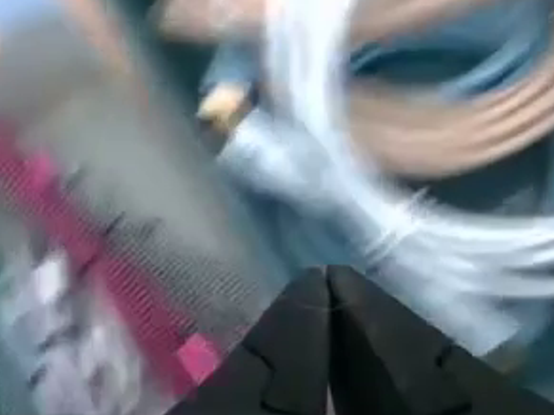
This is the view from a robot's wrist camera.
[request] distance camera the spot at pixel (198,355)
A rough figure will do.
[reply] Approx. 244 millimeters
[request] Out of the spot at pixel (80,50) and the spot at pixel (362,299), which is closer in?
[reply] The spot at pixel (362,299)
[request] How far from the camera would you say the spot at pixel (417,132) is? A rough figure will do.
[reply] Approx. 210 millimeters
[request] In this picture, how far from the camera is the spot at pixel (39,288)? A rough figure will do.
[reply] Approx. 258 millimeters
[request] Is the spot at pixel (52,318) less than 100 millimeters away from where the picture was taken?
[reply] No
[request] From this vantage point, how far off is the spot at pixel (254,111)? A rough figure will do.
[reply] Approx. 230 millimeters
[request] Distance from the spot at pixel (80,50) to the spot at pixel (362,299)? A rough figure will do.
[reply] Approx. 211 millimeters
